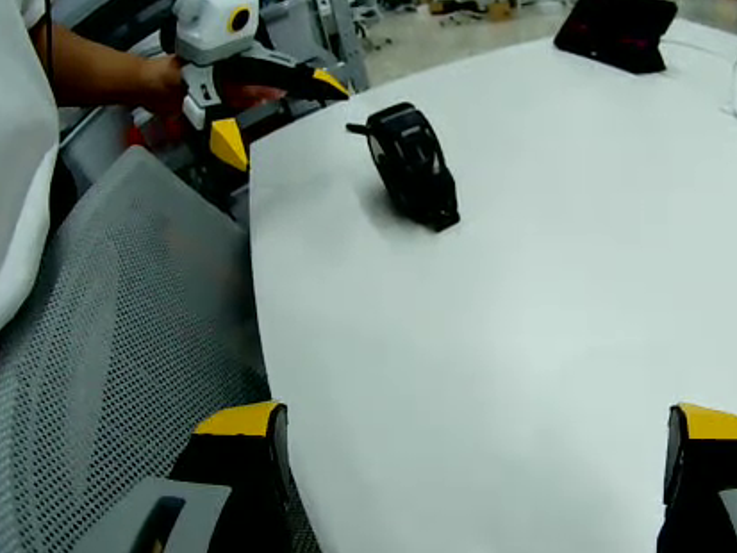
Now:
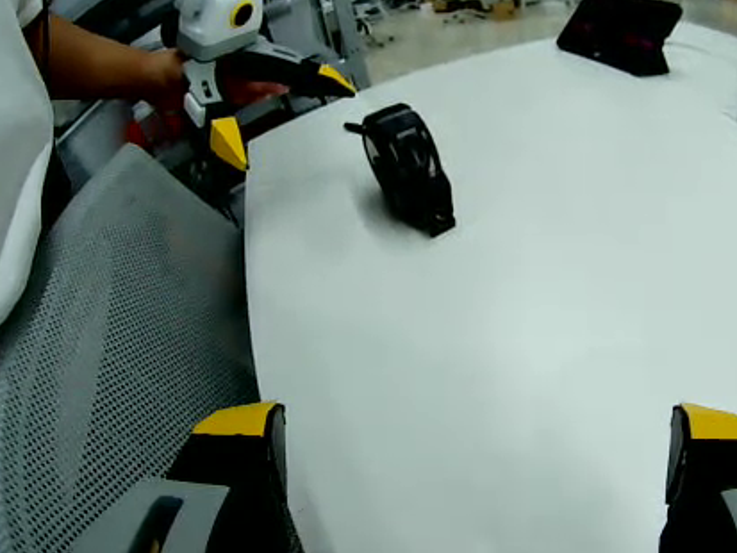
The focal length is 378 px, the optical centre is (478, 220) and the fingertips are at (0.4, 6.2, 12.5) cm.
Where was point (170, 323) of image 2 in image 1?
[176, 324]
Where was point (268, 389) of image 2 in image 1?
[276, 387]
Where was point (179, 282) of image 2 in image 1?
[185, 285]
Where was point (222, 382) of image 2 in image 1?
[228, 382]
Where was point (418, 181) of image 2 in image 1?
[423, 177]
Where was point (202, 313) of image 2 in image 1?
[208, 314]
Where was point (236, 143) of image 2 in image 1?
[237, 144]
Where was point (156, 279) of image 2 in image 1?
[162, 281]
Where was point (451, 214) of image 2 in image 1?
[455, 209]
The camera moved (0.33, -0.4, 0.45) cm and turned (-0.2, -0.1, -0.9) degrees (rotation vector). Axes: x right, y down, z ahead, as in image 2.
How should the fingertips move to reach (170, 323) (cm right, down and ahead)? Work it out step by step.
Same point in image 1: (176, 324)
Lens distortion: too large to triangulate
Depth ≈ 19.3 cm
Right of the camera ≈ -21.6 cm
Down from the camera ≈ 7.3 cm
Offset = (right, down, depth) − fingertips = (-21.6, 7.3, 19.3) − (0.4, 6.2, 12.5) = (-22.0, 1.1, 6.8) cm
Between the fingers? no
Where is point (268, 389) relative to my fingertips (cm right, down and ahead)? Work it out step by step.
Same point in image 1: (276, 387)
Lens distortion: too large to triangulate
Depth ≈ 19.9 cm
Right of the camera ≈ -13.5 cm
Down from the camera ≈ 10.9 cm
Offset = (right, down, depth) − fingertips = (-13.5, 10.9, 19.9) − (0.4, 6.2, 12.5) = (-13.9, 4.7, 7.4) cm
Between the fingers? no
